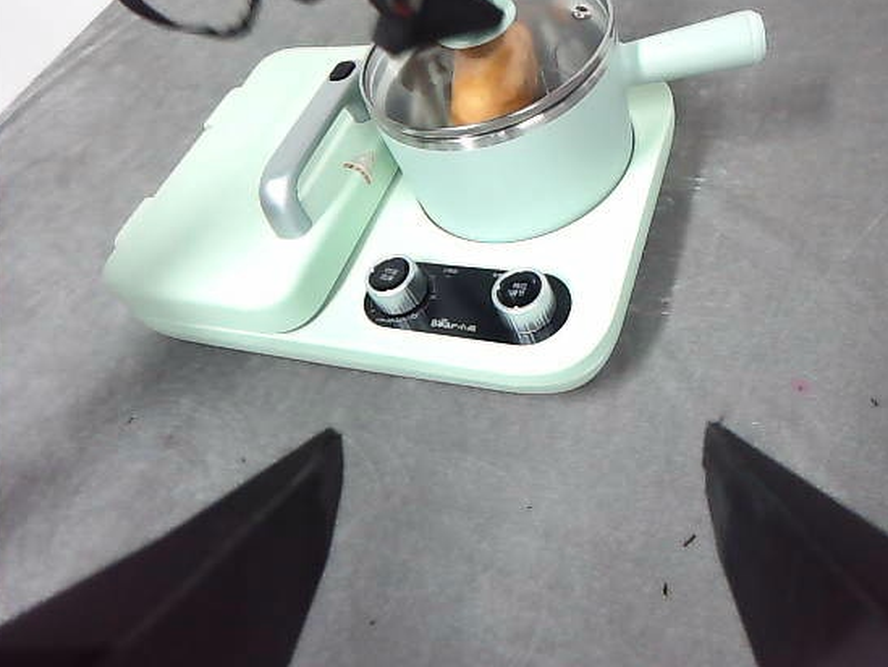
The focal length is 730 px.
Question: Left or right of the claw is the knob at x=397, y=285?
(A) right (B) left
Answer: (B)

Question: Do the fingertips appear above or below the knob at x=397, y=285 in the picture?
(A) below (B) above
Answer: (A)

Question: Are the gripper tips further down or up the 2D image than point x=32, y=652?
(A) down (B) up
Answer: (B)

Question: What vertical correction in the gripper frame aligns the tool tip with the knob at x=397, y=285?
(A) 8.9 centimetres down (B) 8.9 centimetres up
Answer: (A)

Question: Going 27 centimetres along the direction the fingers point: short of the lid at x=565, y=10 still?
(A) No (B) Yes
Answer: (B)

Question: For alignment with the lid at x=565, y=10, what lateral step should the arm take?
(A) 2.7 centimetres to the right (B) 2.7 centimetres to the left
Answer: (A)

